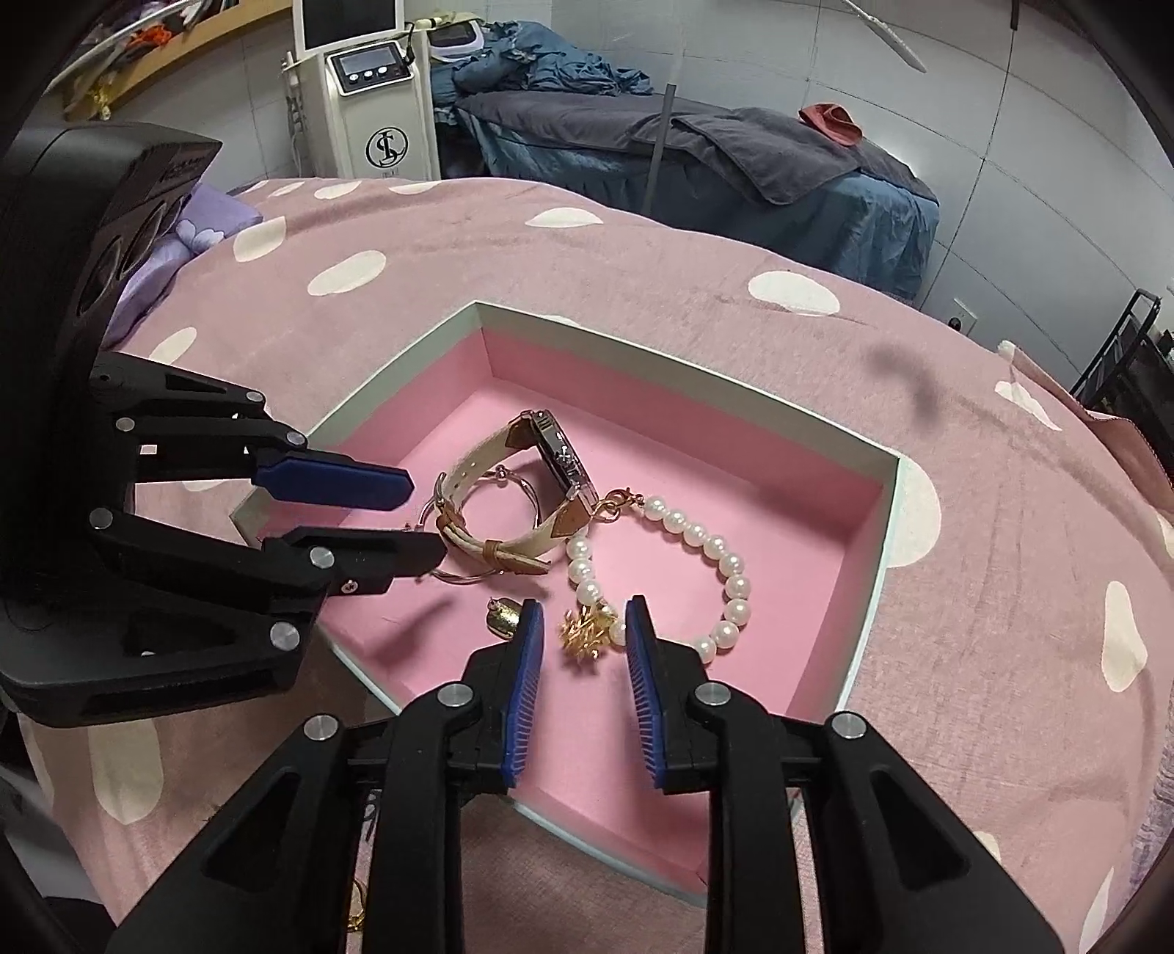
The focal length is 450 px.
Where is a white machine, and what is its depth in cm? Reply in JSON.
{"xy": [356, 140], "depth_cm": 86.4}
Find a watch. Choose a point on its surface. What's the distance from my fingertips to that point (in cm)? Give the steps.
Where the fingertips would meet: pixel (590, 618), depth ≈ 12.9 cm
Watch: pixel (536, 428), depth ≈ 16.3 cm
Forward = object depth − fingertip depth = 16.3 − 12.9 = 3.4 cm
Right of the fingertips ≈ -2.0 cm
Down from the fingertips ≈ -6.1 cm
Total distance = √(forward² + right² + down²) = √(3.4² + (-2.0)² + (-6.1)²) = 7.3 cm
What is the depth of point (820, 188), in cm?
51.4
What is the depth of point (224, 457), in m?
0.107
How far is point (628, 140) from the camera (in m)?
0.681
